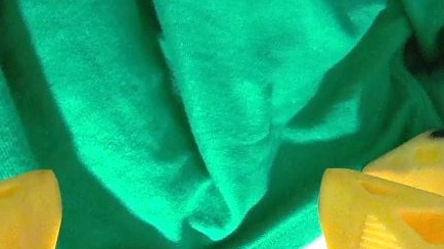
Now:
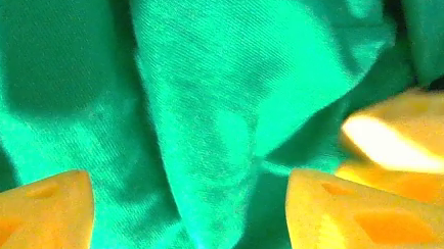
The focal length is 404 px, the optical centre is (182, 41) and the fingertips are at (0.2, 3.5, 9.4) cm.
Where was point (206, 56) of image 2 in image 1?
[219, 32]
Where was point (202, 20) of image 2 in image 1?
[212, 2]
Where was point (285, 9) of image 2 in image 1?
out of view
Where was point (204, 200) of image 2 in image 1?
[229, 156]
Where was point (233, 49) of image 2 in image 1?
[242, 24]
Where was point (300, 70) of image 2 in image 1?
[304, 39]
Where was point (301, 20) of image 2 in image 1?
out of view
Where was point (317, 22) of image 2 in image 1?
out of view
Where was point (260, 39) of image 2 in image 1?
[265, 14]
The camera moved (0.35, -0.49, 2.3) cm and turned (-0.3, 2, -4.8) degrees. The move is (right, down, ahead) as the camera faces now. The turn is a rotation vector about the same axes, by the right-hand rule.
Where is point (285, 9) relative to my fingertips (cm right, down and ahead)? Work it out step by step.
Same point in image 1: out of view, so can't triangulate
Estimated depth ≈ 12.0 cm
Right of the camera = (x - centre x) · depth / focal length = (285 - 182) · 12.0 / 404 = 3.1 cm
Down from the camera = (y - centre y) · depth / focal length = (9 - 41) · 12.0 / 404 = -1.0 cm
From the fingertips = (right, down, depth) - fingertips = (3.1, -1.0, 12.0) - (0.2, 3.5, 9.4) = (2.9, -4.5, 2.6) cm
Is that point where the fingertips would close? no
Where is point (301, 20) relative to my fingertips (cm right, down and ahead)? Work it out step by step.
Same point in image 1: out of view, so can't triangulate
Estimated depth ≈ 12.3 cm
Right of the camera = (x - centre x) · depth / focal length = (301 - 182) · 12.3 / 404 = 3.6 cm
Down from the camera = (y - centre y) · depth / focal length = (20 - 41) · 12.3 / 404 = -0.6 cm
From the fingertips = (right, down, depth) - fingertips = (3.6, -0.6, 12.3) - (0.2, 3.5, 9.4) = (3.4, -4.1, 2.9) cm
Is that point where the fingertips would close? no
